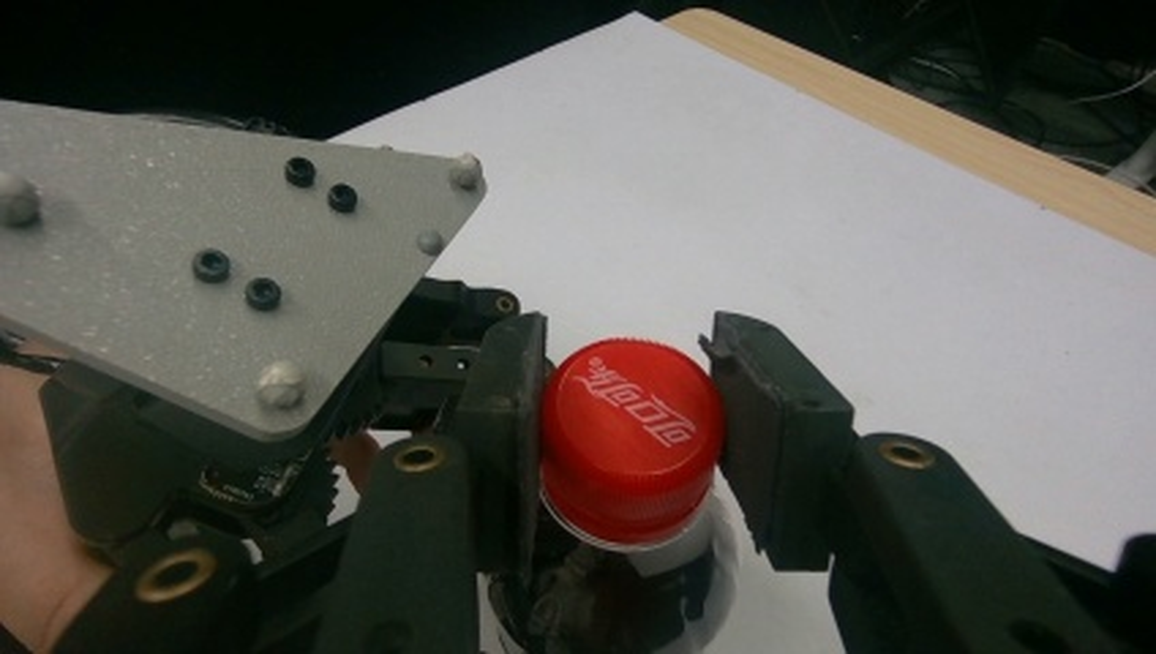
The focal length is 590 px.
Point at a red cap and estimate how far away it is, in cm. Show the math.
Location: (631, 404)
Edge pixels: (633, 341), (633, 546)
Apparent size = 546 - 341 = 205 px
True size ≈ 3.0 cm
Distance = focal length * true size / apparent size = 590 * 3.0 / 205 = 8.6 cm
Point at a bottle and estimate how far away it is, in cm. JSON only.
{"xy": [628, 592], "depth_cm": 9.8}
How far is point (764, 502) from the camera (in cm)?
7.7
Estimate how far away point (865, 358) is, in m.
0.318
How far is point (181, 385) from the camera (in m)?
0.071
